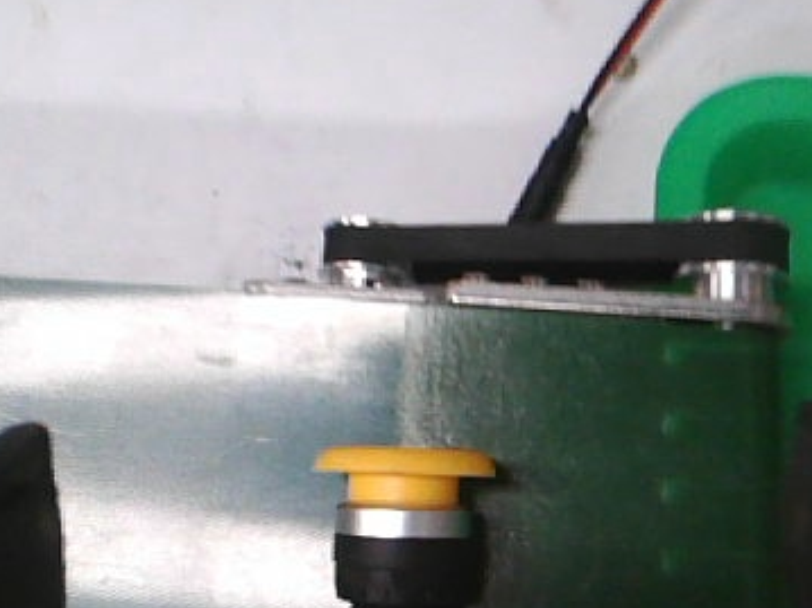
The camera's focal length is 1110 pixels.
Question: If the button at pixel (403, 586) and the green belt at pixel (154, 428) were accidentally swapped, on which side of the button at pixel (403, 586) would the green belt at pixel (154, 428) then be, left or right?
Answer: right

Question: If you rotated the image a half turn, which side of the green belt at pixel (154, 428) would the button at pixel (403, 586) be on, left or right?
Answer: left

